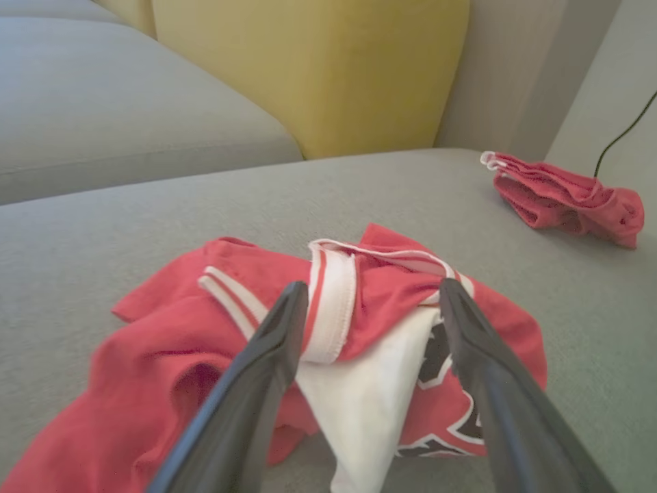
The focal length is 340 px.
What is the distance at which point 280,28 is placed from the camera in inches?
25.68

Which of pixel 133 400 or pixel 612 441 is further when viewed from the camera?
pixel 612 441

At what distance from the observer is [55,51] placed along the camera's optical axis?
77.1 centimetres

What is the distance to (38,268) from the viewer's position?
8.93 inches

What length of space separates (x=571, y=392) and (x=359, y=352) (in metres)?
0.168

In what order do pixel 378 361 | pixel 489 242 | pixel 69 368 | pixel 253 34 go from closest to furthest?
pixel 378 361
pixel 69 368
pixel 489 242
pixel 253 34

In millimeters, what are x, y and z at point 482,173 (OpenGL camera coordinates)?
(228, 109, -476)

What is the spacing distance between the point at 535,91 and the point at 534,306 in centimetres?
55.7

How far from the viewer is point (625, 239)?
0.339m

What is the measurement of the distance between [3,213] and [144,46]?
0.899 meters

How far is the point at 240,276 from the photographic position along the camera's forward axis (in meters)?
0.148

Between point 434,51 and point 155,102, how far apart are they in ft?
1.623

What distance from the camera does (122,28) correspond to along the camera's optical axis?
3.783 feet

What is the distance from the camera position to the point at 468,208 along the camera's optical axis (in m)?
0.365

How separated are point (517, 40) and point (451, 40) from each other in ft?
0.404

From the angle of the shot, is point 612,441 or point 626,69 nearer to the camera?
point 612,441

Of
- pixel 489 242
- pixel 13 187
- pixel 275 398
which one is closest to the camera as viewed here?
pixel 275 398

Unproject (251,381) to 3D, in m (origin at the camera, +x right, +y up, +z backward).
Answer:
(-0.016, -0.029, -0.072)

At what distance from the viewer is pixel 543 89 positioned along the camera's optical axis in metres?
0.623

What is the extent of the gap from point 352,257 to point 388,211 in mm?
179

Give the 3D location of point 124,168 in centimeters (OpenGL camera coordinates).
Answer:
(-27.0, 10.4, -47.9)

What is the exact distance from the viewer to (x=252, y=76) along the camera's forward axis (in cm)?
78.0

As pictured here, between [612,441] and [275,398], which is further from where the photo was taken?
[612,441]
